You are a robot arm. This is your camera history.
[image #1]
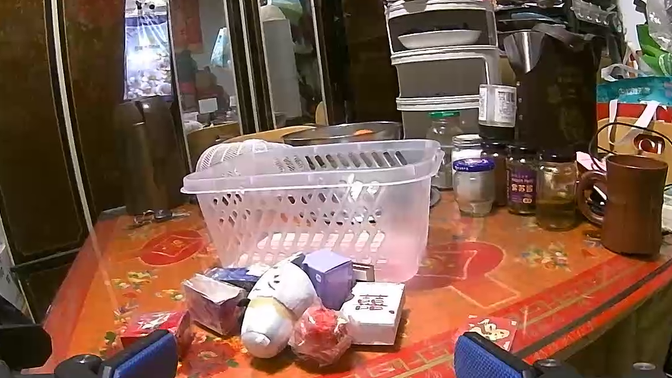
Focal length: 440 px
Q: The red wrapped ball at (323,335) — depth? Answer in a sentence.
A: As far as I can tell, the red wrapped ball at (323,335) is 31.9 centimeters from the camera.
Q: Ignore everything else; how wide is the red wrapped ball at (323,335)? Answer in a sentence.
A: The width across the red wrapped ball at (323,335) works out to 4.4 centimeters.
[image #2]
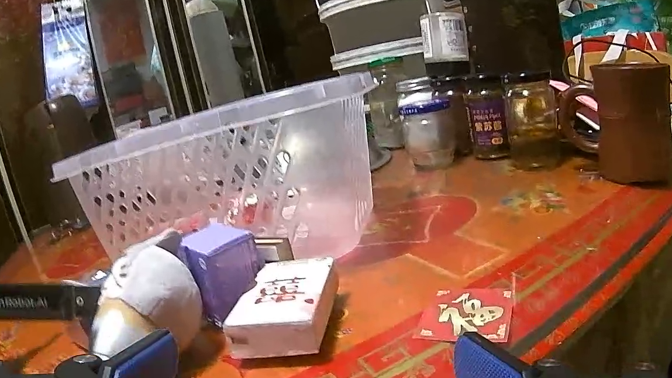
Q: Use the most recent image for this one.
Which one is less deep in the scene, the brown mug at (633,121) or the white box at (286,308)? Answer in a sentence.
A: Checking the brown mug at (633,121) against the white box at (286,308), the one with less depth is the white box.
